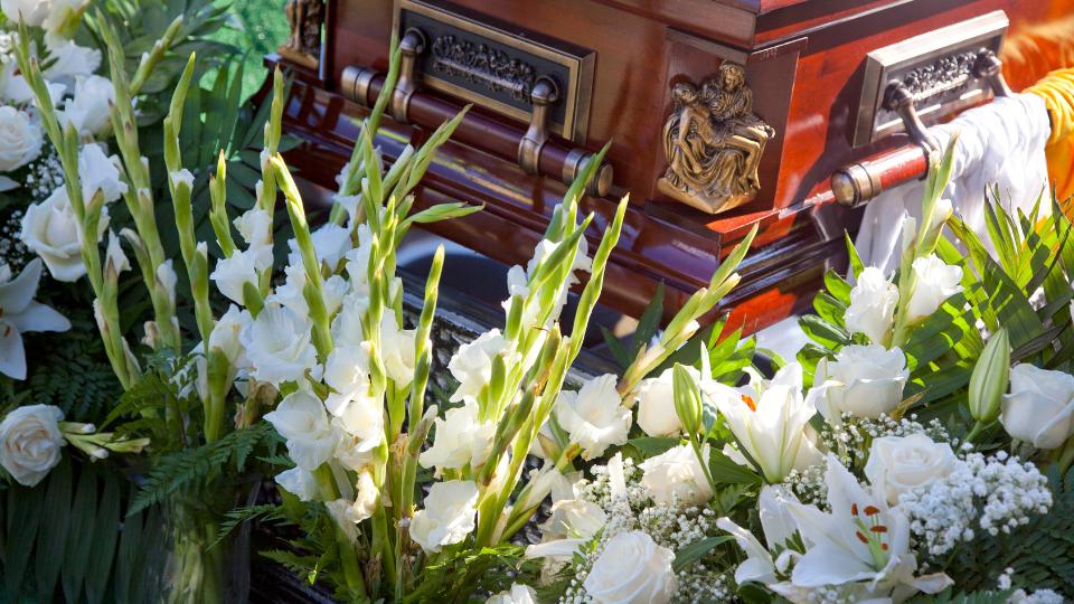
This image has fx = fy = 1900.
For my lab report, what is the width of the figure of christ in relief seen at (715,140)? Reply in plain English.
It measures about 0.12 m.
For real, which is bigger: the lily bud seen at (990,378) or the figure of christ in relief seen at (715,140)? Reply in plain English.
That's the figure of christ in relief.
need width of the lily bud seen at (990,378)
Reply in plain English.
I'd say 0.03 m.
